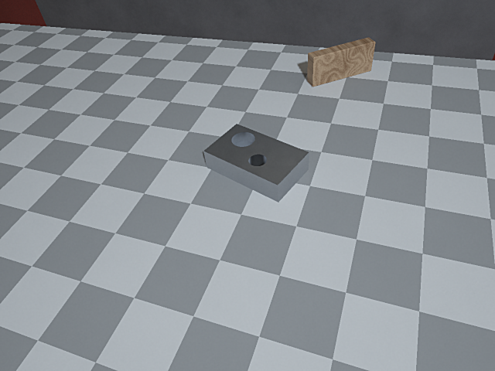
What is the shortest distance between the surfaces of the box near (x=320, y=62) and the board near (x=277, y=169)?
113 millimetres
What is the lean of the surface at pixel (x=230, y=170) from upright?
0°
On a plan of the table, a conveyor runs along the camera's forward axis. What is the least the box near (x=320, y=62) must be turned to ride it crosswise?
20°
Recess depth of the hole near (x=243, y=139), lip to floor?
10 millimetres
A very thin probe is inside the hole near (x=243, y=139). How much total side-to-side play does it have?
20 millimetres
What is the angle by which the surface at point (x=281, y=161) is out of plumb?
90°
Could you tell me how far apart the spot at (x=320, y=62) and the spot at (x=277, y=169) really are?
160 millimetres
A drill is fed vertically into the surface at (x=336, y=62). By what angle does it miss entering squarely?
90°
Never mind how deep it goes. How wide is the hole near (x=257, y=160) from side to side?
15 millimetres
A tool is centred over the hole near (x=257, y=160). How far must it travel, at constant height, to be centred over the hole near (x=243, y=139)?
31 millimetres
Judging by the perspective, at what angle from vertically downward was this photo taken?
45°
